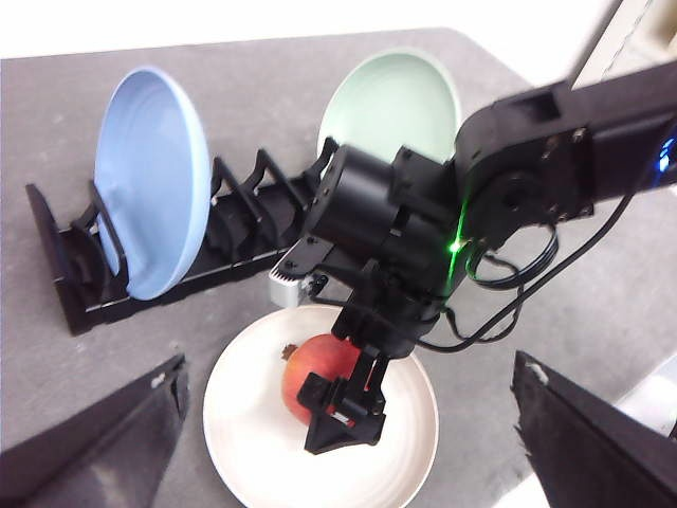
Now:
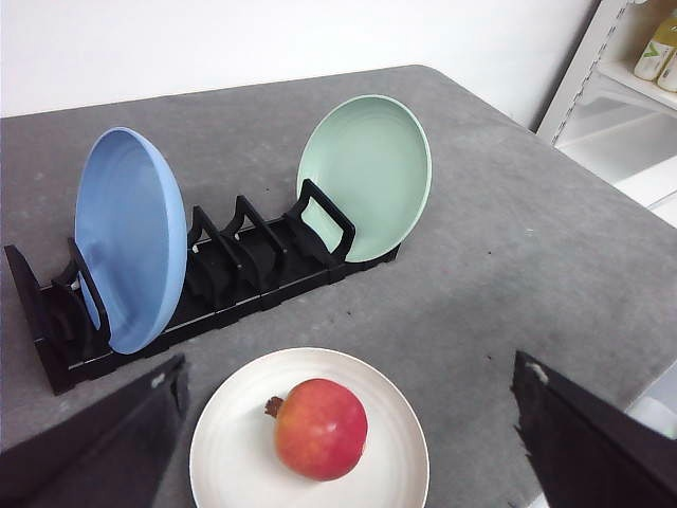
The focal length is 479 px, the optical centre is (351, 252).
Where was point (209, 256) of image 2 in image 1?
[228, 209]
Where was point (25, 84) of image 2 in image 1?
[46, 23]
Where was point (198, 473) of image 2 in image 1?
[212, 419]
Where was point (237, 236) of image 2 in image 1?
[256, 191]
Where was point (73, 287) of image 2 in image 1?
[91, 231]
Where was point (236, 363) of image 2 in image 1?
[252, 316]
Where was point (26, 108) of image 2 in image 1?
[46, 48]
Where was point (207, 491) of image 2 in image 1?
[221, 437]
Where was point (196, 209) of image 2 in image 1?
[216, 160]
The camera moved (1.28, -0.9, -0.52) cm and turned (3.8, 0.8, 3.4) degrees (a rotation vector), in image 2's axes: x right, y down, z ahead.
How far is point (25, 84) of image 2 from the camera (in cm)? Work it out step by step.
Match in image 1: (46, 23)
Lens distortion: small
Corrected for the turn = (46, 23) rotated by (-3.8, -0.8, -3.4) degrees = (33, 77)
Shift in x = 33 - 25 = 8 px, too small to triangulate
Estimated depth: about 68.2 cm
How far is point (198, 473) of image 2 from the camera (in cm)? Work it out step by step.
Match in image 1: (212, 419)
Lens distortion: small
Corrected for the turn = (212, 419) rotated by (-3.8, -0.8, -3.4) degrees = (212, 465)
Shift in x = 212 - 198 = 14 px
Pixels from centre = 212 - 351 = -139 px
Depth = (focal length * move right - pixels from centre * move ahead) / shift = (479 * 1.28 - (-139) * (-0.52)) / 14 = (613.12 - 72.28) / 14 = 540.84 / 14 = 38.6 cm
